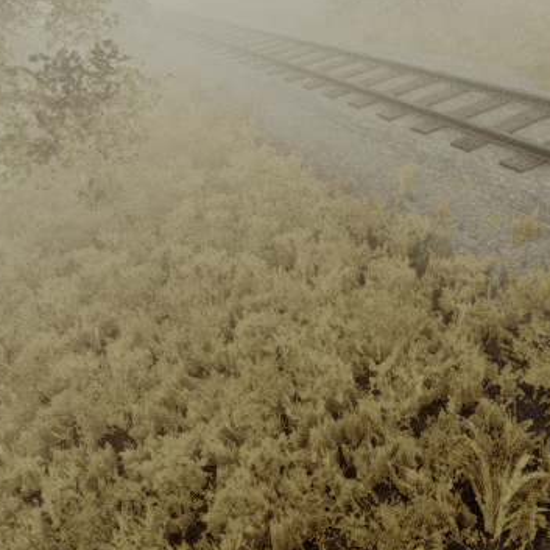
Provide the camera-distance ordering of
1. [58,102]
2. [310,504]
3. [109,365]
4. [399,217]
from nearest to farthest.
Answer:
[310,504]
[109,365]
[399,217]
[58,102]

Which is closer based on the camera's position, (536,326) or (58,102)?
(536,326)

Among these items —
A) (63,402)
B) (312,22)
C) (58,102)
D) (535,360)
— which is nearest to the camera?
(535,360)

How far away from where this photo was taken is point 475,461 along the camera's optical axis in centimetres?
412

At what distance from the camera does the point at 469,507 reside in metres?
4.16

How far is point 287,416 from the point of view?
5054mm

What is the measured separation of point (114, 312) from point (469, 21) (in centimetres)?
1478

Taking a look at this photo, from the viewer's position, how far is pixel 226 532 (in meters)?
3.99

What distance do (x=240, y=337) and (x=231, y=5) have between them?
25.2m

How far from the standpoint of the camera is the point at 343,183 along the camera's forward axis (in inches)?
314

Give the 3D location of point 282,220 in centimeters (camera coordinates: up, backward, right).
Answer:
(85, -749, 13)

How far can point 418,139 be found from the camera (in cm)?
828

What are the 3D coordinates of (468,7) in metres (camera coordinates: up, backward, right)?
(9.61, -16.80, 6.91)

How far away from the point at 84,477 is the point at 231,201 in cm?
471

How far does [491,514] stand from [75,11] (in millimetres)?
8799

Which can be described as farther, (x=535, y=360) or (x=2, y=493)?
(x=2, y=493)

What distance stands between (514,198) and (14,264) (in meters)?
7.37

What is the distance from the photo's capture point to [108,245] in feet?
25.9

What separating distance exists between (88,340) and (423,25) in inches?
578

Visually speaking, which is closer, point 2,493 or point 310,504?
point 310,504

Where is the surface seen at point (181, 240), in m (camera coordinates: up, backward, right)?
(0.58, -8.00, -1.47)

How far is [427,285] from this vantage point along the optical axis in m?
6.10

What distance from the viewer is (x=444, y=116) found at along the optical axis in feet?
27.2
